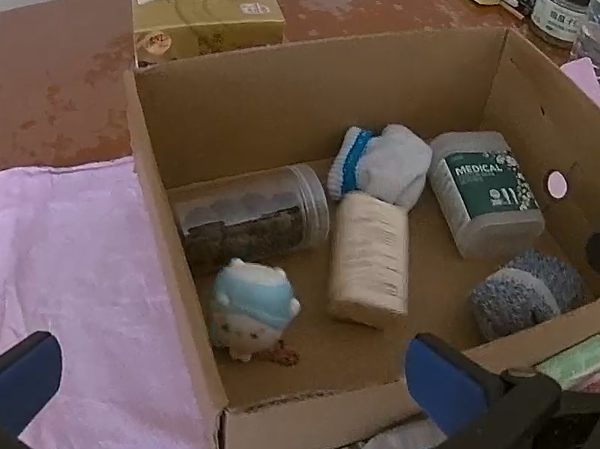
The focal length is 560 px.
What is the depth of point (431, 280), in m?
0.342
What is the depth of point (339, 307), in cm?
30.9
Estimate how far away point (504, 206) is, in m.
0.333
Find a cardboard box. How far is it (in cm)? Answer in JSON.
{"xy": [180, 26], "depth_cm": 44.7}
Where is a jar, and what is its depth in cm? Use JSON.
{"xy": [562, 2], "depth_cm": 52.7}
